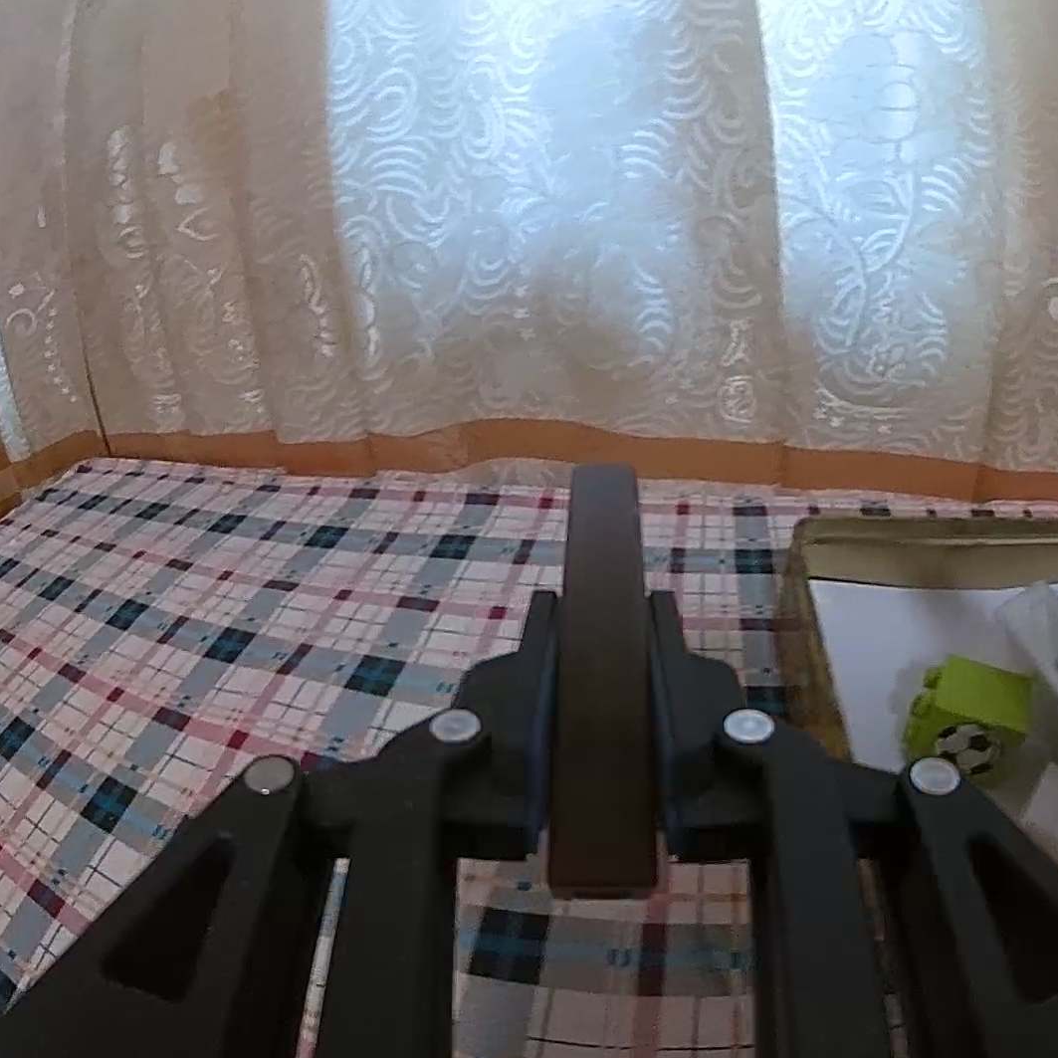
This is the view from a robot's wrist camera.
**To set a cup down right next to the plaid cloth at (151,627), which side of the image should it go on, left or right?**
left

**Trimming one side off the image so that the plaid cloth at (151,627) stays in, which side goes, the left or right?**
right

